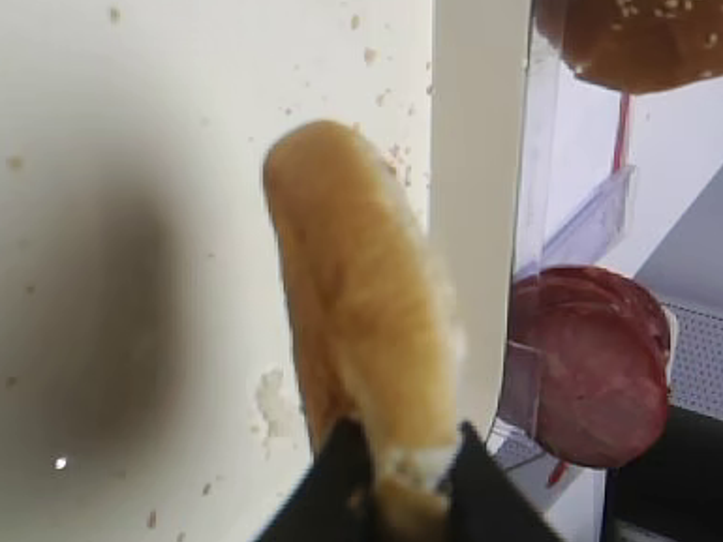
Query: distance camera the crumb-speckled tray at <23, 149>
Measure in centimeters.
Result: It's 14.1 cm away.
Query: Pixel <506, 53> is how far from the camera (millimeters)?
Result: Depth: 240 mm.
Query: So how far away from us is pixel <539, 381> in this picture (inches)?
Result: 11.9 in from the camera.
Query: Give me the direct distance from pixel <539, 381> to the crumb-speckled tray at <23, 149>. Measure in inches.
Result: Approximately 7.9 in.
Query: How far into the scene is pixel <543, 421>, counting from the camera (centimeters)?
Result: Roughly 30.7 cm from the viewpoint.
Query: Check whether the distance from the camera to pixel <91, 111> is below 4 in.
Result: No
